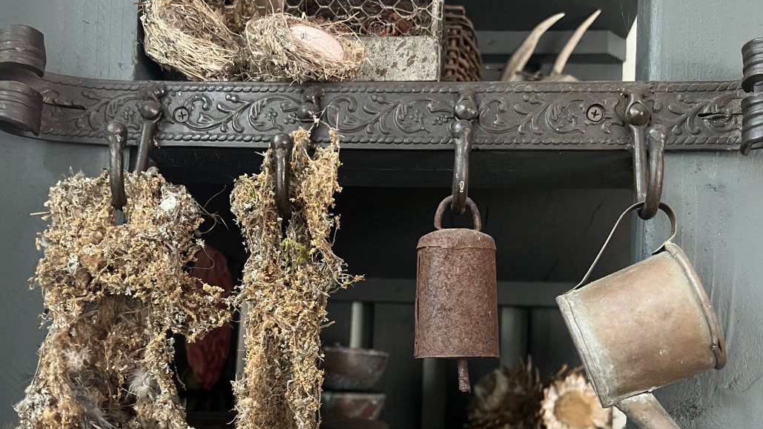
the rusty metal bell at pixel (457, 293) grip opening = 4.0 cm
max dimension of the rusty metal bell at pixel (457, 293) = 9.9 cm
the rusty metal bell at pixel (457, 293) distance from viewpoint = 42.8 cm
